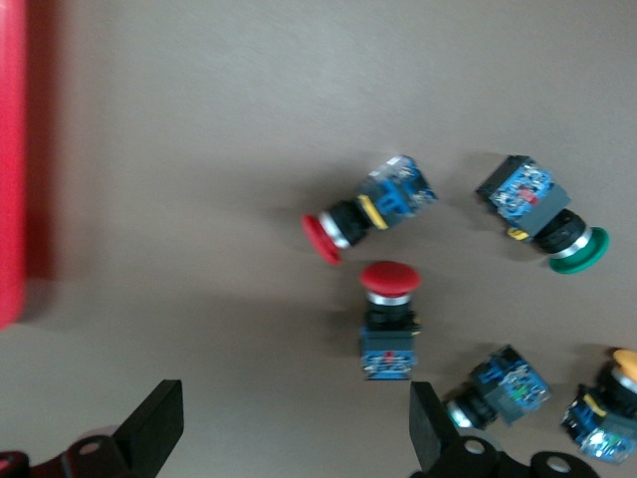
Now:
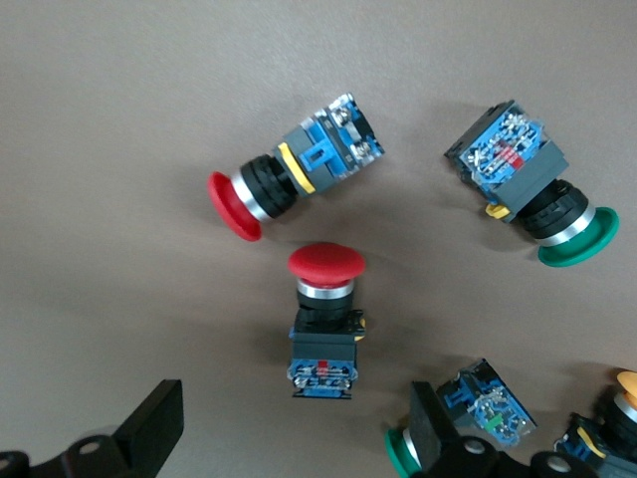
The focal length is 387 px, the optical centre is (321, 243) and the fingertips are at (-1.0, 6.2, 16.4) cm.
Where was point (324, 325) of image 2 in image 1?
[390, 324]
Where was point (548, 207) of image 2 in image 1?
[557, 231]
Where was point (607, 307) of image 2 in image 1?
[604, 301]
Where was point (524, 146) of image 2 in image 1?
[538, 189]
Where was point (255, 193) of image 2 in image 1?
[339, 230]
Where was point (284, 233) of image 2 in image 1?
[355, 254]
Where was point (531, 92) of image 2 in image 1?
[540, 142]
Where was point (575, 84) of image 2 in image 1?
[574, 135]
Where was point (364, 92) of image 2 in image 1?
[413, 147]
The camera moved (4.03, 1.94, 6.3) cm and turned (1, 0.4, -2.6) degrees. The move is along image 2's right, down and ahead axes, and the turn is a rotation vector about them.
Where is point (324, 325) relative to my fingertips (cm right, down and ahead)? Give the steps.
In image 1: (390, 324)
Lens distortion: small
With the camera's turn undone = (390, 324) rotated by (-1, -0.4, 2.6) degrees = (384, 334)
Shift in x = 384 − 324 = 60 px
Pixels from centre = 384 − 321 = 63 px
Depth = (focal length × move right − pixels from centre × move ahead) ÷ shift = (387 × 4.03 − 63 × 6.3) ÷ 60 = (1559.61 − 396.9) ÷ 60 = 1162.71 ÷ 60 = 19.4 cm
Right of the camera = (x − centre x) × depth ÷ focal length = (324 − 321) × 19.4 ÷ 387 = 0.2 cm
Down from the camera = (y − centre y) × depth ÷ focal length = (325 − 243) × 19.4 ÷ 387 = 4.1 cm
From the fingertips = (right, down, depth) − fingertips = (0.2, 4.1, 19.4) − (-1.0, 6.2, 16.4) = (1.2, -2.1, 3.0) cm
Is that point where the fingertips would close? no
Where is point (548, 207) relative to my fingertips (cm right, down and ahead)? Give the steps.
In image 1: (557, 231)
Lens distortion: small
With the camera's turn undone = (557, 231) rotated by (-1, -0.4, 2.6) degrees = (553, 248)
Shift in y = 248 − 207 = 41 px
Pixels from centre = 248 − 243 = 5 px
Depth = (focal length × move down − pixels from centre × move ahead) ÷ shift = (387 × 1.94 − 5 × 6.3) ÷ 41 = (750.78 − 31.5) ÷ 41 = 719.28 ÷ 41 = 17.5 cm
Right of the camera = (x − centre x) × depth ÷ focal length = (548 − 321) × 17.5 ÷ 387 = 10.3 cm
Down from the camera = (y − centre y) × depth ÷ focal length = (207 − 243) × 17.5 ÷ 387 = -1.6 cm
From the fingertips = (right, down, depth) − fingertips = (10.3, -1.6, 17.5) − (-1.0, 6.2, 16.4) = (11.3, -7.8, 1.1) cm
Is that point where the fingertips would close? no
